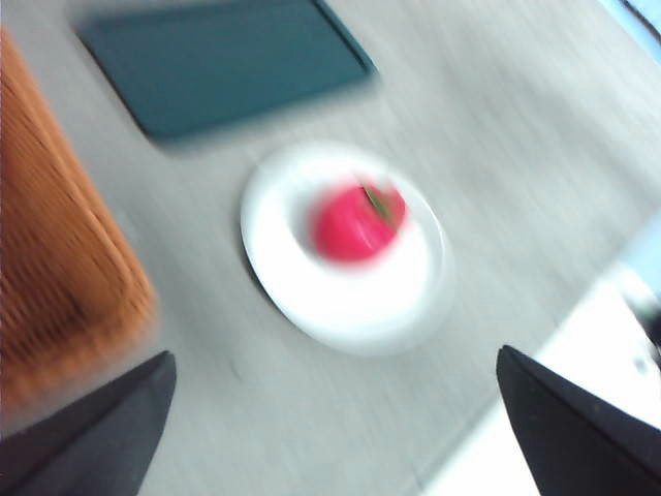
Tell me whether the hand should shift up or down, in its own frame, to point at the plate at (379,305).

For pointing at the plate at (379,305), the required vertical shift in the tool frame is down.

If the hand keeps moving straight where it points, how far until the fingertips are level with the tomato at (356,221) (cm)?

Looks like 23.3 cm.

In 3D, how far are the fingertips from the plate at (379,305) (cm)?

27.8 cm.

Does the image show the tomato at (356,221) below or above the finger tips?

In the image, the tomato at (356,221) is above the finger tips.

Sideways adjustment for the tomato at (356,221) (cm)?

Roughly 1.3 cm to the right for the tomato at (356,221).

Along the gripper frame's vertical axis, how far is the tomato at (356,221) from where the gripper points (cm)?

The TCP, moving up or down in the gripper's frame to center on the tomato at (356,221), needs to go 3.4 cm down.

